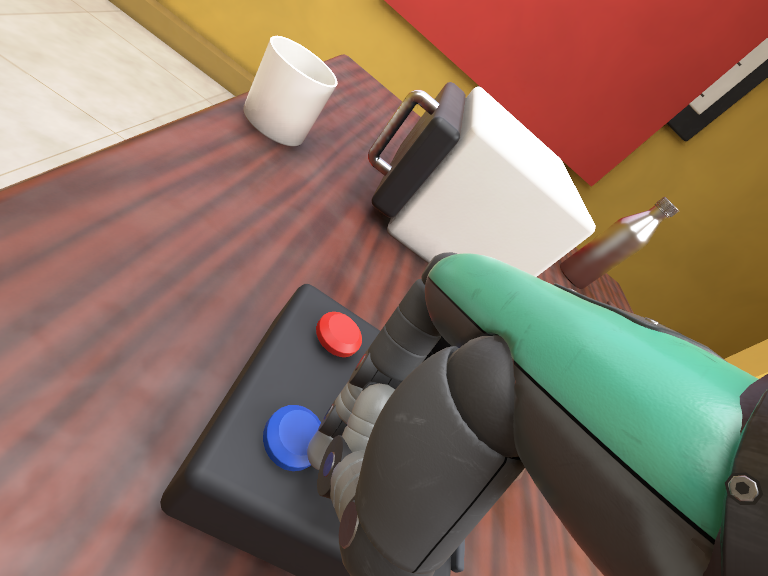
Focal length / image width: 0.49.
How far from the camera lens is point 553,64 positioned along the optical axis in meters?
1.765

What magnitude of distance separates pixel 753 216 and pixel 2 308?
9.186 ft

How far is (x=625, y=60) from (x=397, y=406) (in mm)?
2171

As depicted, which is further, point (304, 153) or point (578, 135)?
point (578, 135)

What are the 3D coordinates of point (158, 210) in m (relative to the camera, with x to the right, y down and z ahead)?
(-0.191, -0.066, 0.333)

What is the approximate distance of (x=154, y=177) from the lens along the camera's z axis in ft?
1.156

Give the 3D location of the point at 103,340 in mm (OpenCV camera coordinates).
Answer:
(-176, 33, 246)

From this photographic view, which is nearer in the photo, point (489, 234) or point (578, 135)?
point (489, 234)

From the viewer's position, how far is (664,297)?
7.796ft

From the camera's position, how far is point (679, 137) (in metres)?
1.875

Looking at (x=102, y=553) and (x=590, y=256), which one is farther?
(x=590, y=256)

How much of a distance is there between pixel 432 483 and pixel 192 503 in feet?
0.499

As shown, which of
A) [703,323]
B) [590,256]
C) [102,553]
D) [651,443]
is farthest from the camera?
[703,323]

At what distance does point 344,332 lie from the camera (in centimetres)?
26.7

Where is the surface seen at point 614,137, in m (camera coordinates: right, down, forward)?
(1.110, -0.725, 1.888)

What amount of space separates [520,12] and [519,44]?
0.118 meters

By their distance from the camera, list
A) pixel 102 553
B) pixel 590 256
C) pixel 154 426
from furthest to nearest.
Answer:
pixel 590 256 > pixel 154 426 > pixel 102 553

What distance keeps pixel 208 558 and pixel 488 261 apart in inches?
8.51

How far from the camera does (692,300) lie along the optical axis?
7.718 ft

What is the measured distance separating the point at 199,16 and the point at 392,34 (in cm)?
98.7

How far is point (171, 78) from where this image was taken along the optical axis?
1843 mm

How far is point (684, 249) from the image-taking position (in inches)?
85.94

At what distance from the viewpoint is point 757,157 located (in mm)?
1861
